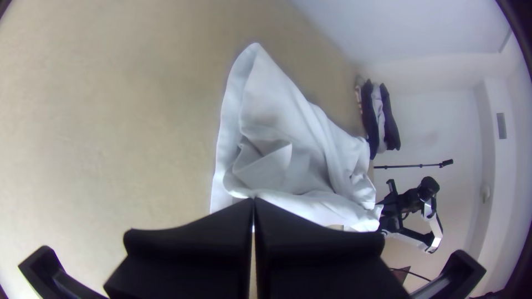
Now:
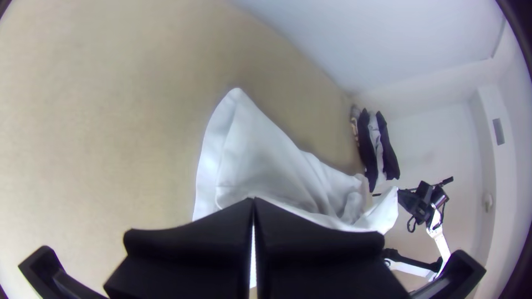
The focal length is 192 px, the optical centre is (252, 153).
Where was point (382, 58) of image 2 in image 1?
[388, 34]
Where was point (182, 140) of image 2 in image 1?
[211, 79]
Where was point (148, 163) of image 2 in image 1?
[184, 95]
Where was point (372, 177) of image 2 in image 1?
[373, 144]
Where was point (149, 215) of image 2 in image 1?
[182, 138]
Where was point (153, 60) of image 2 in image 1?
[185, 16]
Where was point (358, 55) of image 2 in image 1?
[364, 29]
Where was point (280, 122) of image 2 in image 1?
[290, 76]
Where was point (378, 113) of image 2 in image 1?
[382, 85]
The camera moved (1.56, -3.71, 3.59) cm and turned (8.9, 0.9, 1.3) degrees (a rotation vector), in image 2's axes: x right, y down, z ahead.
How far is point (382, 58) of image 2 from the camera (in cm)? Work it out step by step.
Same point in image 1: (388, 34)
Lens distortion: too large to triangulate
Estimated depth ≈ 65.7 cm
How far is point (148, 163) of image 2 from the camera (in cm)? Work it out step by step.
Same point in image 1: (184, 95)
Lens distortion: too large to triangulate
Estimated depth ≈ 14.4 cm
